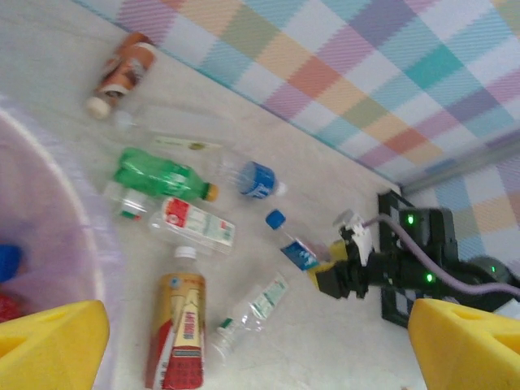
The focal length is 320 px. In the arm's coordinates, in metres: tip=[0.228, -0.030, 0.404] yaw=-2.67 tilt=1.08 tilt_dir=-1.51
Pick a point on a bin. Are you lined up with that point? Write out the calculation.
Bin: pixel (77, 236)
Spot straight below the gripper: (59, 354)
Error right in the picture ≈ -0.042 m, ignoring height (the point only appears right of the landing spot because of the viewpoint)
Error up in the picture ≈ 0.045 m
Picture right, in the arm's axes = (cos(yaw), sin(yaw)) = (cos(-2.67), sin(-2.67)) = (-0.891, -0.454)
Picture up, in the arm's axes = (-sin(yaw), cos(yaw)) = (0.454, -0.891)
Move = error right × picture right + error up × picture up = -0.042 × (-0.891, -0.454) + 0.045 × (0.454, -0.891) = (0.058, -0.021) m
New position = tip + move = (0.228, -0.030) + (0.058, -0.021) = (0.286, -0.051) m
Distance to move = √(0.058² + (-0.021)²) = 0.062 m
Lined up (within 0.02 m)? 0.062 ≥ 0.02, so no
